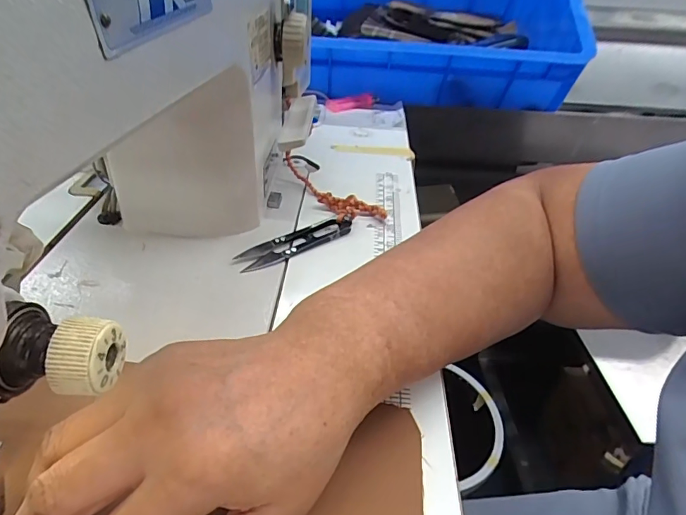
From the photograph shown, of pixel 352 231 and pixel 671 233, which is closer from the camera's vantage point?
pixel 671 233

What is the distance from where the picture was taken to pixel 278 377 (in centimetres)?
19.6

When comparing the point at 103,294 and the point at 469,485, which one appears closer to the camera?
the point at 103,294

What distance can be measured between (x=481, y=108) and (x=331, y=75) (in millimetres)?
216

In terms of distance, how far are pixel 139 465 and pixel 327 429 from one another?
0.239 ft

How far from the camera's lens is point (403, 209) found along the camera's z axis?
1.507 ft

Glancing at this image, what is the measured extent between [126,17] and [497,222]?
0.23 metres

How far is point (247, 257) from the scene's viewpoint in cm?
35.0

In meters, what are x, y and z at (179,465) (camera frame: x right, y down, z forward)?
(-0.057, 0.072, 0.159)

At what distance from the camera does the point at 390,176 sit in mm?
474

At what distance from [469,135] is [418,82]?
0.533 feet

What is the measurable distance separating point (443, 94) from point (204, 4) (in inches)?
18.84

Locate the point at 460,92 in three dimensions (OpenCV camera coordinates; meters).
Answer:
(0.161, -0.228, 0.641)

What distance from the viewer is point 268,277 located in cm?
34.1

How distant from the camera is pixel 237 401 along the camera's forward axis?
0.599 feet

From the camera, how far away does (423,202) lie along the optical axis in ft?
3.40

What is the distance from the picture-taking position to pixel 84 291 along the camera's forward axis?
1.010 feet

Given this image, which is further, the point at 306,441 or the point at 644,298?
the point at 644,298

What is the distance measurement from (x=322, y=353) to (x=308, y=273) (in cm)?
15.1

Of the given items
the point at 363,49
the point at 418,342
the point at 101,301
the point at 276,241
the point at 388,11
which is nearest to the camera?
the point at 418,342

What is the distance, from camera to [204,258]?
13.70 inches

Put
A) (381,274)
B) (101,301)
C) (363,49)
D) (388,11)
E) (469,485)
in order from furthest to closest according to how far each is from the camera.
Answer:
(388,11) > (469,485) > (363,49) > (101,301) > (381,274)

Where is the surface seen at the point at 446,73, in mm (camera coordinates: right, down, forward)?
(137, -244, 615)
